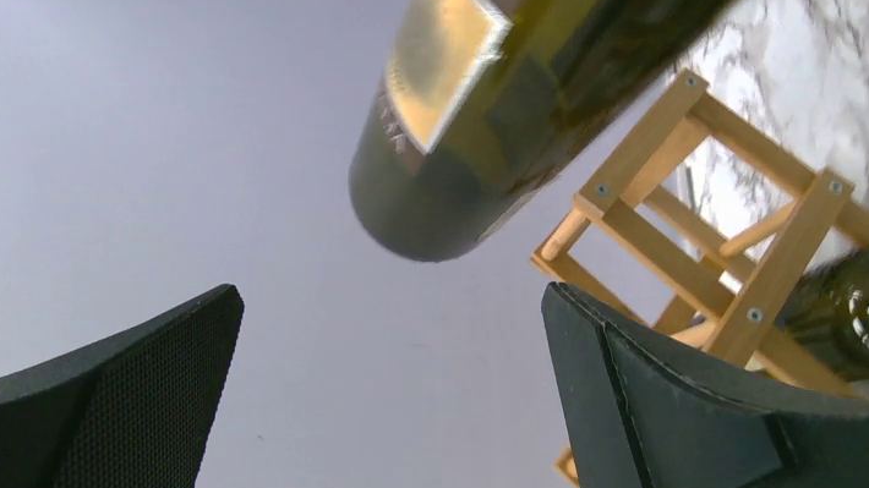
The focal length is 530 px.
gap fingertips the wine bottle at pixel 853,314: 27 cm
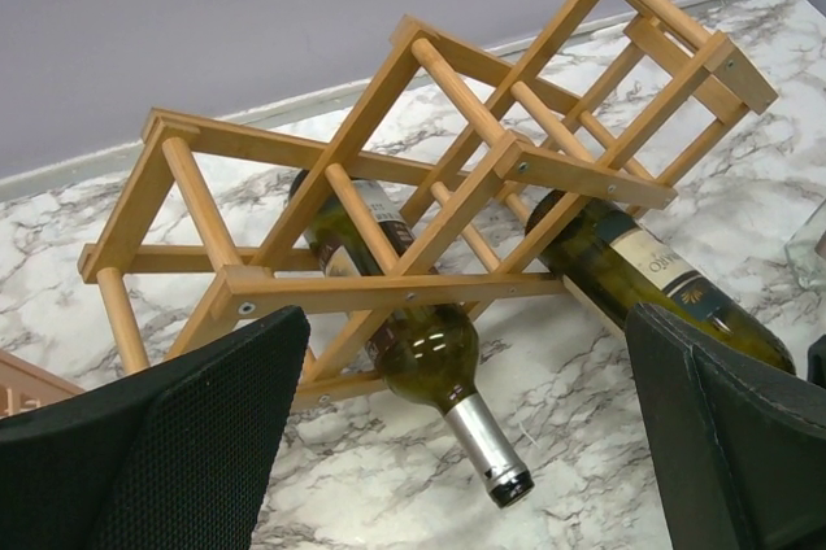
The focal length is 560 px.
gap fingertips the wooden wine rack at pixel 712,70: 26 cm
